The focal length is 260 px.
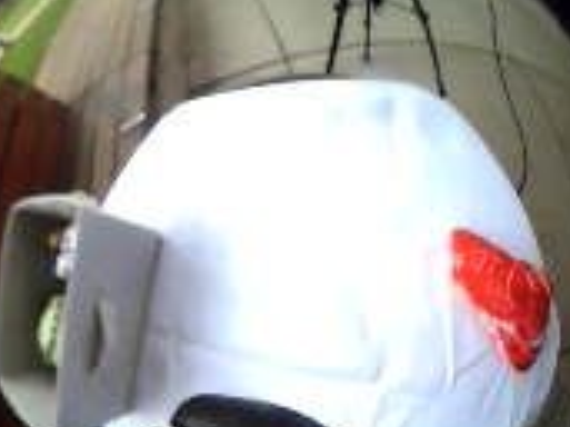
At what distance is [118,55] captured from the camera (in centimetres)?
116.5

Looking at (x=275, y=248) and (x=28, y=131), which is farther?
(x=28, y=131)

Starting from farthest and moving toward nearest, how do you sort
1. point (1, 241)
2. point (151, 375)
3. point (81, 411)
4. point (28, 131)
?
point (28, 131) > point (1, 241) > point (151, 375) > point (81, 411)

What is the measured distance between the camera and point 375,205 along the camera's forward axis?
0.336 meters

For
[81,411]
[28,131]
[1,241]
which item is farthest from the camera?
[28,131]

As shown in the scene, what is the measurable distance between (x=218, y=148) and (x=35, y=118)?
50.47 inches

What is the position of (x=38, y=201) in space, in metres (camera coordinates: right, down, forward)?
(-0.329, -0.036, 0.250)

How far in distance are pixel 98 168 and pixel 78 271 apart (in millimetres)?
920

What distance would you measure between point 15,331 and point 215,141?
0.496 m

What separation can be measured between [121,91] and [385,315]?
51.81 inches

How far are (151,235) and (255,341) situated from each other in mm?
204

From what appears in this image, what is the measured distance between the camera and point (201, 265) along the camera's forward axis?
0.337 m

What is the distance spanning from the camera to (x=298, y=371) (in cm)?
27.9

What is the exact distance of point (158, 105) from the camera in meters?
1.063

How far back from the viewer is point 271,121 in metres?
0.390

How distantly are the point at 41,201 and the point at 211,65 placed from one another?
58.49 inches

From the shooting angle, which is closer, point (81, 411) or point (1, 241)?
point (81, 411)

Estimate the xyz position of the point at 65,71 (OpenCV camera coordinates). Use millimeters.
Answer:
(-1424, -1186, 1352)

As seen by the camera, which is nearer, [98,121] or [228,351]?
[228,351]

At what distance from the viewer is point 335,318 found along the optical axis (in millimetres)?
294

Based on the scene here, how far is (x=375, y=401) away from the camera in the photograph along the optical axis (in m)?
0.258

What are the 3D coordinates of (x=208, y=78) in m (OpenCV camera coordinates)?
(-0.368, -0.795, 1.420)

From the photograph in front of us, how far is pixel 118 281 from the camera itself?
0.267 meters
